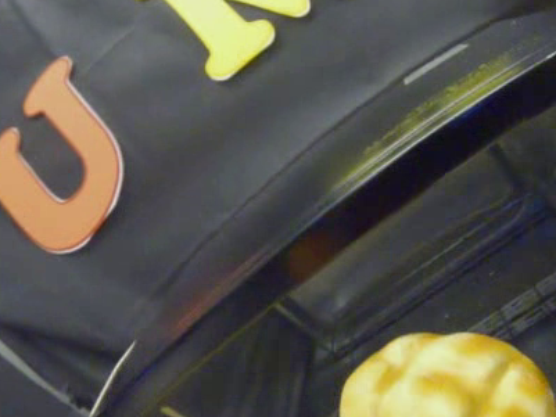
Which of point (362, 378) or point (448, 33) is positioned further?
point (448, 33)

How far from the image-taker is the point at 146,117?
0.649m

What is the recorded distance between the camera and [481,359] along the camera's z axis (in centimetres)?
12.1

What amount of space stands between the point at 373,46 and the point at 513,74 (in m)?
0.488

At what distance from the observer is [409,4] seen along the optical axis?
0.527 metres

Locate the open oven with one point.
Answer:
(515, 232)

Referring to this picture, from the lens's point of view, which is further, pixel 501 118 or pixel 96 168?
pixel 96 168

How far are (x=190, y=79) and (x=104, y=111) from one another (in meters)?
0.154

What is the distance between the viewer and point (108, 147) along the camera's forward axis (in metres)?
0.664

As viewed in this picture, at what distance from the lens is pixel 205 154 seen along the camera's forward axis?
641mm

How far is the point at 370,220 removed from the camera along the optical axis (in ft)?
0.425

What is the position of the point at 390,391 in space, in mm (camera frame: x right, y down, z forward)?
(32, 64, 124)

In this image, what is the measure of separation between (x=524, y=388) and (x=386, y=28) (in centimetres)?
55.4

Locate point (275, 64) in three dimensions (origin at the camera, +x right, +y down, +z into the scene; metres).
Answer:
(-0.019, -0.225, 0.595)

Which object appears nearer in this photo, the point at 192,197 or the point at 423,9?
the point at 423,9

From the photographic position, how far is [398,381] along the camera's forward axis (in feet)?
0.410

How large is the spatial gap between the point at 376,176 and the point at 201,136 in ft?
1.781

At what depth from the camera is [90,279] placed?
2.286ft
